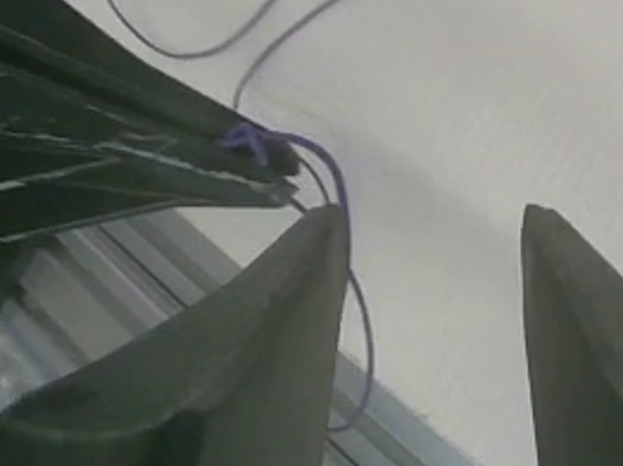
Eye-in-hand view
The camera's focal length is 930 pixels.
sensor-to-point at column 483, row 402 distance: 350 mm
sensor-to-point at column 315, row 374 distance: 121 mm
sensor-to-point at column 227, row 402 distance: 76 mm
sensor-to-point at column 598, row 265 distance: 112 mm
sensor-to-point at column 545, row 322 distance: 123 mm
